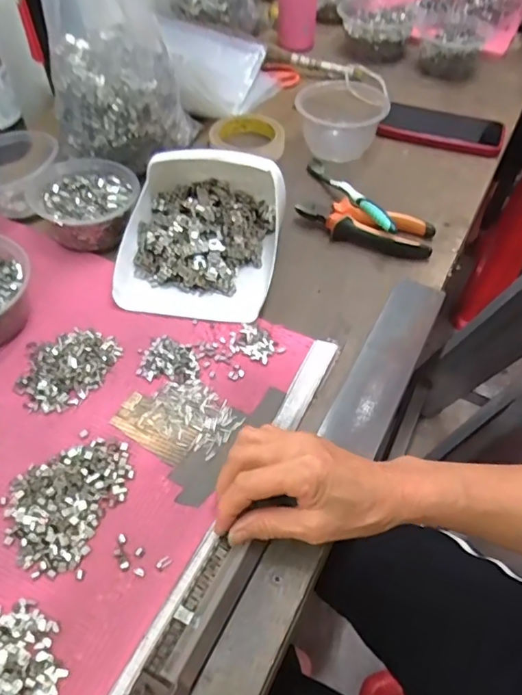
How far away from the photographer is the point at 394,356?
1.573 ft

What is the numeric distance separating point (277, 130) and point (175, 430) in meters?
0.460

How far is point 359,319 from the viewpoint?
0.516m

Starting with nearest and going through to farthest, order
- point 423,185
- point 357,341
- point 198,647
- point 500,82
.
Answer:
point 198,647 < point 357,341 < point 423,185 < point 500,82

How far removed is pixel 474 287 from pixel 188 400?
1116 millimetres

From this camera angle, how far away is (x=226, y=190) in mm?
573

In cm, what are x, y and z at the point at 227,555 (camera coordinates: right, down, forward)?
(-2.2, 14.1, 35.4)

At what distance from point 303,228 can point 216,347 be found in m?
0.207

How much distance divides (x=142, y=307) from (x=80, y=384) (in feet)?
0.320

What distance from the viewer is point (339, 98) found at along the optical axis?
746 millimetres

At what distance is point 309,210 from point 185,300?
0.186m

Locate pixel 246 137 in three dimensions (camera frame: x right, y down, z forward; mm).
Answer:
(-19, -290, 721)

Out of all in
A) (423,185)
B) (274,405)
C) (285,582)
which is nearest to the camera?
(285,582)

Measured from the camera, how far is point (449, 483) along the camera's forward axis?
36.0cm

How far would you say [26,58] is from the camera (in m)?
0.673

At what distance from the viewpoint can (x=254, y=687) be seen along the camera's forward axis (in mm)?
326

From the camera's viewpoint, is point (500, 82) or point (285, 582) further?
point (500, 82)

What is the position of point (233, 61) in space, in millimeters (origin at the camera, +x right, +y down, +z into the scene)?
(-40, -423, 775)

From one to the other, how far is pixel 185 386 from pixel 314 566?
0.177m

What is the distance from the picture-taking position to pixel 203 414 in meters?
0.433

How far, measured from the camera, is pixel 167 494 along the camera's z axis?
0.392 metres

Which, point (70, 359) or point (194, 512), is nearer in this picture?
point (194, 512)

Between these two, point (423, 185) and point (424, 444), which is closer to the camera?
point (423, 185)
